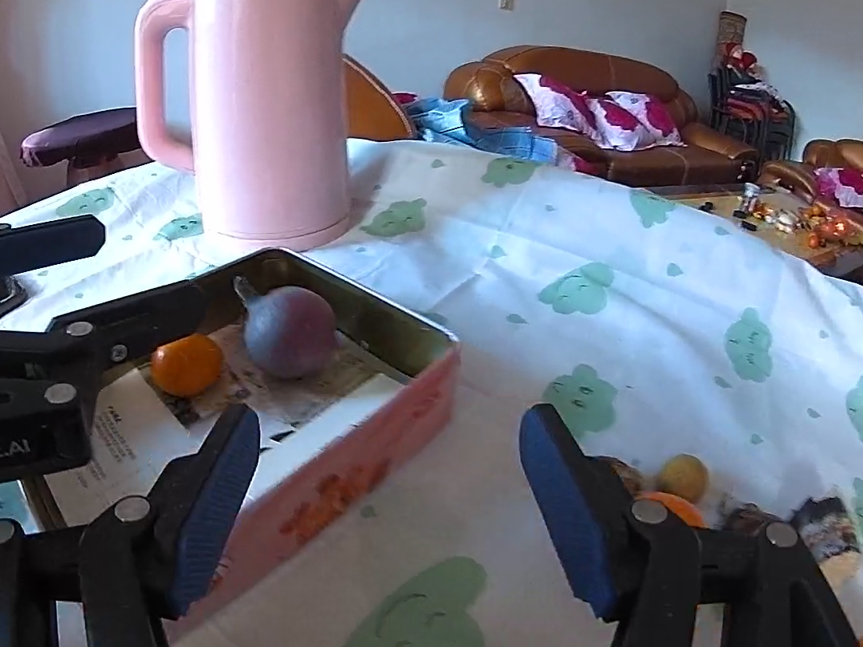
- Okay, so there's the dark fruit at x=290, y=330. Is the pink kettle farther from the camera than that, or closer?
- farther
- Which way in the image, up or down, should the robot move the small orange at x=183, y=366 to put it at the pink kettle?
- up
- Does the dark fruit at x=290, y=330 come in narrower than 7.5cm? Write 1 for yes and 0 for no.
- 1
- When the pink kettle is the comparison point, does the small orange at x=183, y=366 sit closer to the camera or farther from it?
- closer
- Which direction in the image, down or up, should the pink kettle be moved toward the dark fruit at x=290, y=330?
- down
- right or left: to end up in the horizontal centre of the frame, which way does the dark fruit at x=290, y=330 move?
- right
